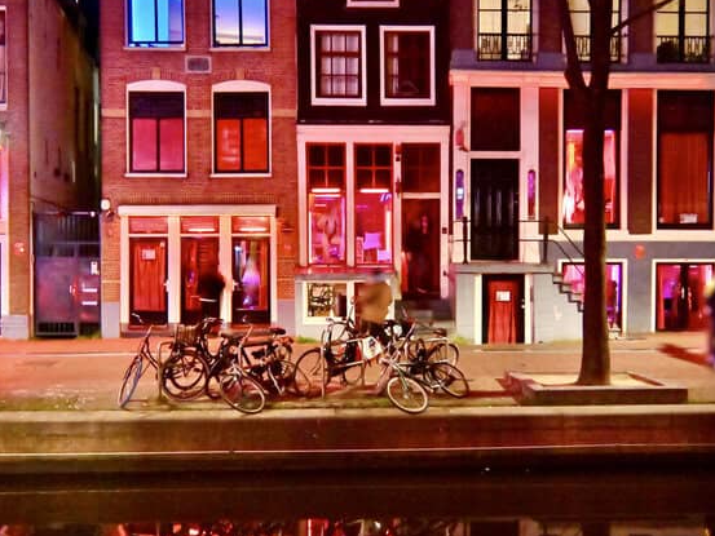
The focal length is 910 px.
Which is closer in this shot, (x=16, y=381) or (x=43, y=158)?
(x=16, y=381)

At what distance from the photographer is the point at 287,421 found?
13.6 meters

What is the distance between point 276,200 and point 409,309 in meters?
5.06

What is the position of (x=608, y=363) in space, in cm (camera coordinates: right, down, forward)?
(408, 155, 1466)

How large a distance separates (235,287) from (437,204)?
20.8ft

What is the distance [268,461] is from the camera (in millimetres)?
13594

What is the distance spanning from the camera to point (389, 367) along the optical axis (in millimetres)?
14514

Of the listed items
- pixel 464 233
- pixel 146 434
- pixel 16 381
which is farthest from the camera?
pixel 464 233

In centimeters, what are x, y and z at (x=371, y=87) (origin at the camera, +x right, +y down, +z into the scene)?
(41, -526, 2634)

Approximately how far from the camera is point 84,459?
13515 millimetres

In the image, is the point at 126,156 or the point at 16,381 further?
the point at 126,156

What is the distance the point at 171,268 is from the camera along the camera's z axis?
85.7 feet

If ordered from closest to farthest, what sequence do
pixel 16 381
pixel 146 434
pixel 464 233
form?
1. pixel 146 434
2. pixel 16 381
3. pixel 464 233

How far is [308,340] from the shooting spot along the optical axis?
2475 cm

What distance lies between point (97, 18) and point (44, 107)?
26.7 ft

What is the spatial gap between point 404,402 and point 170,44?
53.2ft

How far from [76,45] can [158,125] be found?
711cm

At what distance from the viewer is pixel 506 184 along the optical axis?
25663 mm

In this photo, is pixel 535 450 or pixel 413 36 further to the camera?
pixel 413 36

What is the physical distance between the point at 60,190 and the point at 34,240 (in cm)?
364

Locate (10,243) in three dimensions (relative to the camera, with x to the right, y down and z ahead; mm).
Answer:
(-9721, -688, 25519)

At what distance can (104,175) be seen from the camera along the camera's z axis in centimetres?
2607

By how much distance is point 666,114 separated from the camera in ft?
85.0
